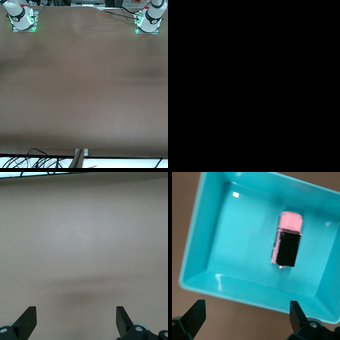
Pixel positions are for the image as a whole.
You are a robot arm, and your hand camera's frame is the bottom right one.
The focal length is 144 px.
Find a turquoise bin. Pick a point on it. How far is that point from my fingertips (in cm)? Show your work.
Where the fingertips would meet: pixel (249, 303), depth ≈ 16.4 cm
Turquoise bin: pixel (194, 239), depth ≈ 27.1 cm
Forward = object depth - fingertip depth = 27.1 - 16.4 = 10.7 cm
Right of the fingertips ≈ -11.0 cm
Down from the fingertips ≈ -8.2 cm
Total distance = √(forward² + right² + down²) = √(10.7² + (-11.0)² + (-8.2)²) = 17.4 cm
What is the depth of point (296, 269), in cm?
36.4
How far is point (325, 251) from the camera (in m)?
0.363
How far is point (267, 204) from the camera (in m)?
0.343
